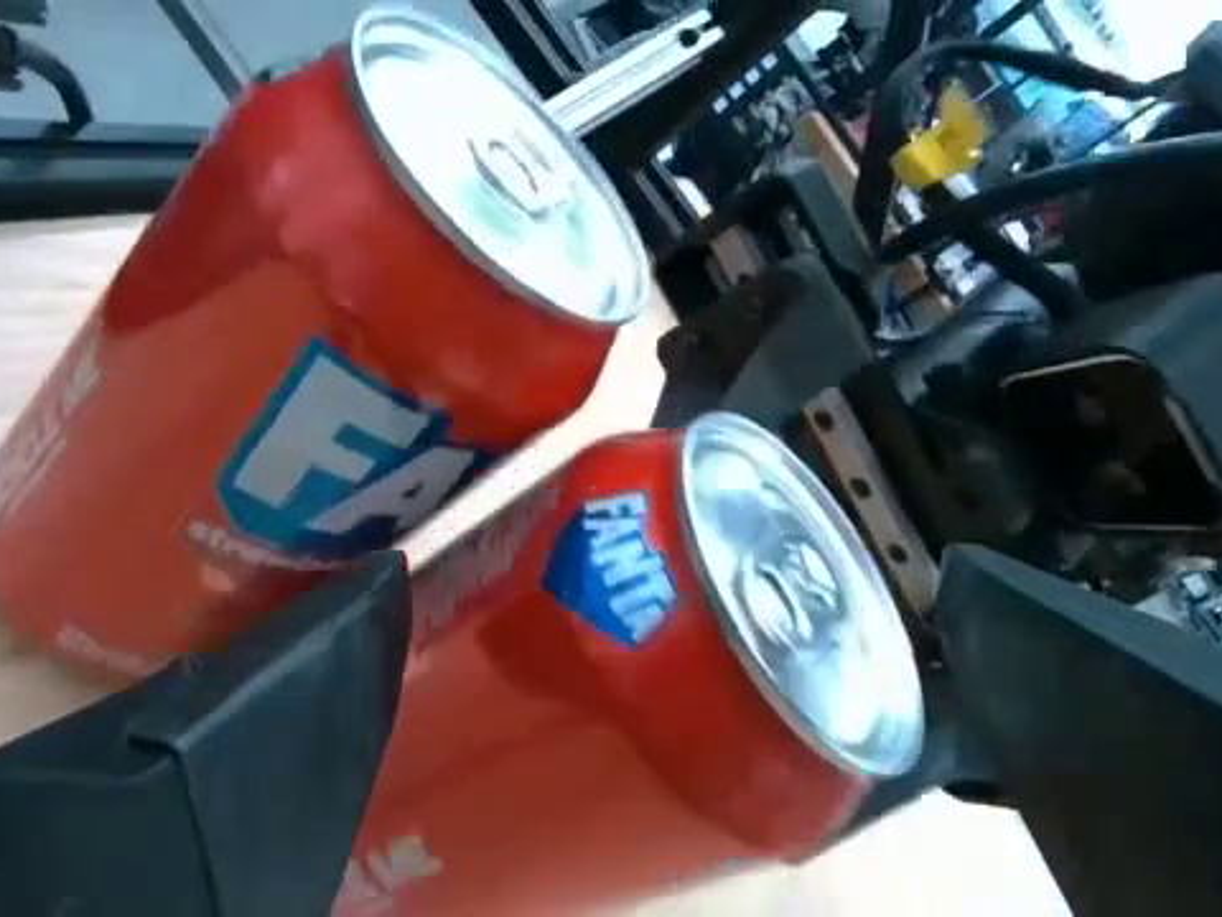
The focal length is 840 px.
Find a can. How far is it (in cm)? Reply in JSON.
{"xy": [378, 289], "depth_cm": 9.9}
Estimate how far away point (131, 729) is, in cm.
6.3
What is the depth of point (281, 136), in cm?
9.8
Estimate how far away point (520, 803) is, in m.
0.113
